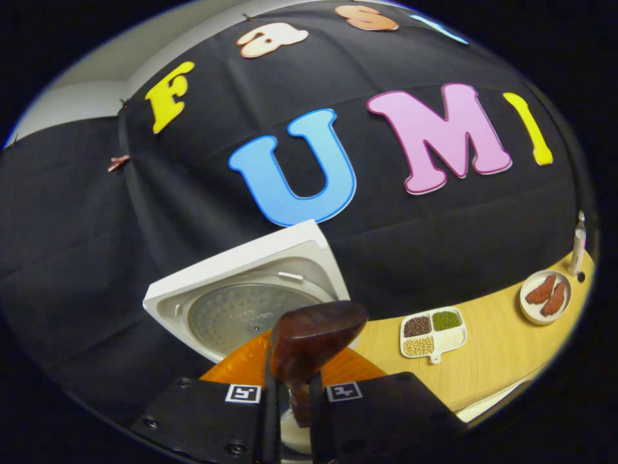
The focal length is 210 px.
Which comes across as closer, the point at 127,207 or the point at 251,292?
the point at 251,292

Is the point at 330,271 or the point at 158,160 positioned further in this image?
the point at 158,160

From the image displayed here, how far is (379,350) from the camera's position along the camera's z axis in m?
0.403

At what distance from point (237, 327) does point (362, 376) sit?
172 mm

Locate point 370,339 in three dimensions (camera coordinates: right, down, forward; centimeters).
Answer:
(16.6, 31.2, 45.6)

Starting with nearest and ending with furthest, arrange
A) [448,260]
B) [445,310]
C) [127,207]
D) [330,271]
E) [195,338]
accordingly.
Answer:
1. [330,271]
2. [195,338]
3. [445,310]
4. [448,260]
5. [127,207]

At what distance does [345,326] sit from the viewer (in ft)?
0.200

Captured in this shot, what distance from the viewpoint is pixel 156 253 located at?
608 mm

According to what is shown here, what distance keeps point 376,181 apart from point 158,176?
0.701m

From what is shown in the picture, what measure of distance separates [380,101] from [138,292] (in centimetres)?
111.4

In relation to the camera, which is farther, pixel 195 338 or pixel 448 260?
pixel 448 260

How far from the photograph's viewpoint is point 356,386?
0.061m

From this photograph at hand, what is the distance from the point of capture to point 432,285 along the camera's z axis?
522mm

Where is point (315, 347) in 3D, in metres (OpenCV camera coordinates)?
(0.003, 0.044, 0.060)

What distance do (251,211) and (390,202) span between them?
15.10 inches

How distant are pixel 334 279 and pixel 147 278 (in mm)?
784

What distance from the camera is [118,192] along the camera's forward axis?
529 millimetres

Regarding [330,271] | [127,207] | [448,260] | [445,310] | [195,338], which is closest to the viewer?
[330,271]

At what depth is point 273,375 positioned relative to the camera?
0.247 feet

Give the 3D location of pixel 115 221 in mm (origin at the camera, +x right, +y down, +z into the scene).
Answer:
(-758, -56, 548)

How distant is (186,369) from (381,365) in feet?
3.032

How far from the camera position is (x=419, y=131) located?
40.9cm

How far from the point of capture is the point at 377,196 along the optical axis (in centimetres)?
49.8
